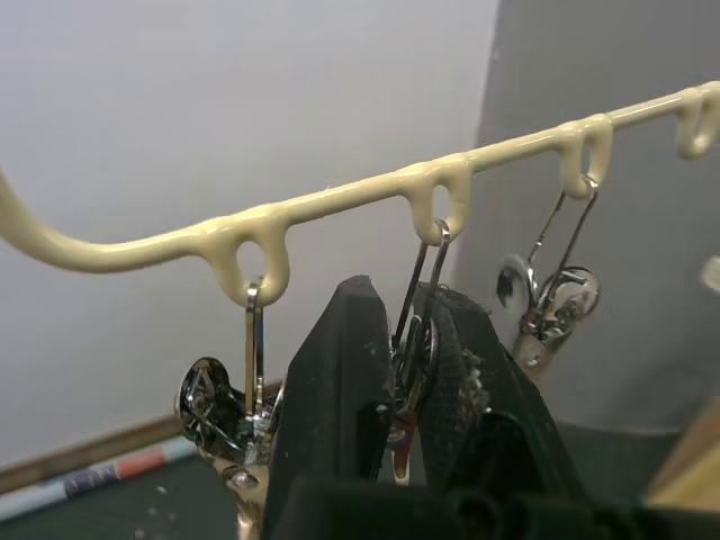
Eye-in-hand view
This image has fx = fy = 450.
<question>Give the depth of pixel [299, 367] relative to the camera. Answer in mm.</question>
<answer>About 71 mm.</answer>
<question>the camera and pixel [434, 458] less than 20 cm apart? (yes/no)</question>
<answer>yes</answer>
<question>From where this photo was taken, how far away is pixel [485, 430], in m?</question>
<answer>Roughly 0.064 m from the viewpoint.</answer>
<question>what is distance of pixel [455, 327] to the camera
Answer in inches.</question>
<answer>Its depth is about 3.0 in.</answer>
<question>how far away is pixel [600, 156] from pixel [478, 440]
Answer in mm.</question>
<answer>Around 105 mm.</answer>
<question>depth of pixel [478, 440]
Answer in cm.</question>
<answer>6.4 cm.</answer>
